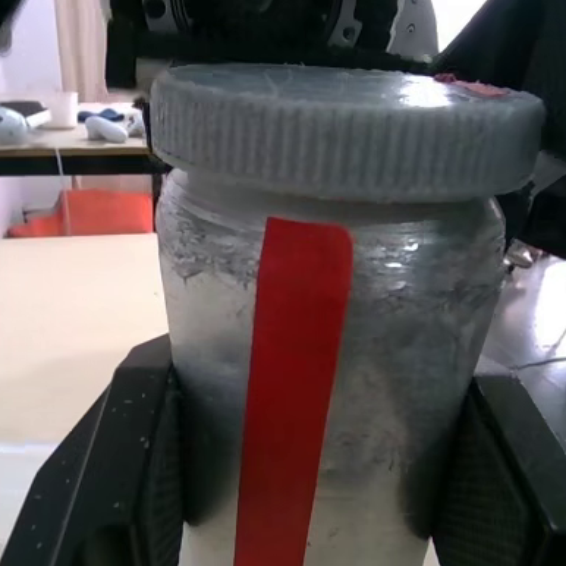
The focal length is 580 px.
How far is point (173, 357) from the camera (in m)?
0.080
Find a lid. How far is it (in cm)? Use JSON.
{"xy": [315, 131], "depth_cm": 5.7}
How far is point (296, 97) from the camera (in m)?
0.058
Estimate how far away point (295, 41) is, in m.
0.110
